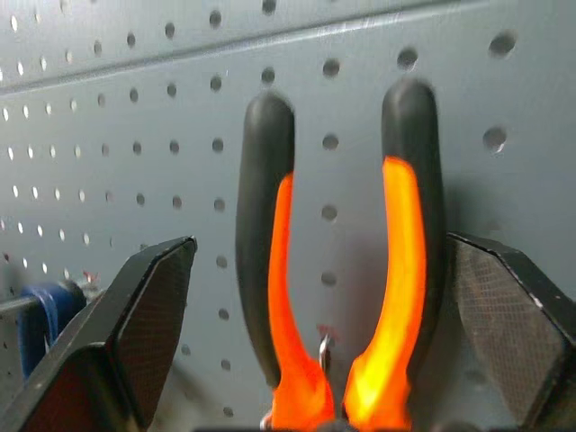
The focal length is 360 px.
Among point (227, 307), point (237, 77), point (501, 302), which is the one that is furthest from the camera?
point (227, 307)

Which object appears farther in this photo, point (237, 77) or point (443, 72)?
point (237, 77)

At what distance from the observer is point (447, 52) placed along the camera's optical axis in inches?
3.95

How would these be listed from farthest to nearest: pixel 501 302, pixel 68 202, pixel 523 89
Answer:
pixel 68 202
pixel 523 89
pixel 501 302

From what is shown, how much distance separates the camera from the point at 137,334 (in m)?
0.07

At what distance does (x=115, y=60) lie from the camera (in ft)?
0.52

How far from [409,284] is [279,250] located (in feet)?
0.10

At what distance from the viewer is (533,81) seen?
9.3 centimetres

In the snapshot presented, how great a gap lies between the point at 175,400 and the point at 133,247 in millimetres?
81

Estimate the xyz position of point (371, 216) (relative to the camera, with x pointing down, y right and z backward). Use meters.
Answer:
(0.000, 0.029, -0.117)

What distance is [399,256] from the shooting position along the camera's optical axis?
83mm

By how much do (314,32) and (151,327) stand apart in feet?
0.33

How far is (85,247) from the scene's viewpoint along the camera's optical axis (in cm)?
19.4

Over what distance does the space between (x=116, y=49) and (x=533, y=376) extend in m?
0.19

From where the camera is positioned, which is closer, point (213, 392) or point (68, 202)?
point (213, 392)

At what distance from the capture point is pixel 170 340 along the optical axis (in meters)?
0.08

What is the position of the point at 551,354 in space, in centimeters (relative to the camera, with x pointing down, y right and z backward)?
(2.3, 4.5, -6.0)

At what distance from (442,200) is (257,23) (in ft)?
0.29

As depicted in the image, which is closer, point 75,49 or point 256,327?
point 256,327

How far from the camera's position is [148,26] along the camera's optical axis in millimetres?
147

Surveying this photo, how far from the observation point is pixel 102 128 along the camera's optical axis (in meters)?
0.17

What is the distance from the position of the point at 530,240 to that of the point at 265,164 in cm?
7.8

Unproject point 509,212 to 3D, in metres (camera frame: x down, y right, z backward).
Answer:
(-0.001, 0.064, -0.100)
